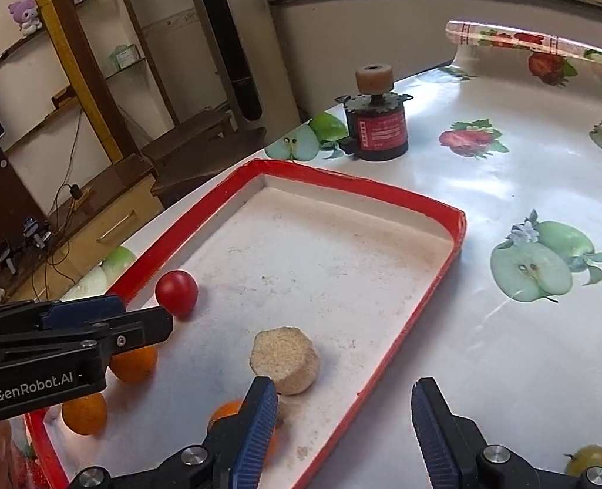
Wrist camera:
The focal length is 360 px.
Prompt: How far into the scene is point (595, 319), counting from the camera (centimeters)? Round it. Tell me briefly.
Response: The distance from the camera to point (595, 319) is 16 centimeters.

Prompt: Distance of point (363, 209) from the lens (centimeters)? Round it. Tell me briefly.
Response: The distance between the lens and point (363, 209) is 28 centimeters.

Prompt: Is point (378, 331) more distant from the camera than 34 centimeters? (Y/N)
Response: N

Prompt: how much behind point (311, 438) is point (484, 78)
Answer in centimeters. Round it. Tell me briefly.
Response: Compared with point (311, 438), point (484, 78) is farther from the lens by 28 centimeters.

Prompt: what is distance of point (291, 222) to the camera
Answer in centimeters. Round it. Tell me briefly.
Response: Point (291, 222) is at a depth of 30 centimeters.

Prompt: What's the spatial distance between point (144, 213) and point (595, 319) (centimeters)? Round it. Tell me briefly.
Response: In the real scene, point (144, 213) and point (595, 319) are separated by 181 centimeters, point to point.

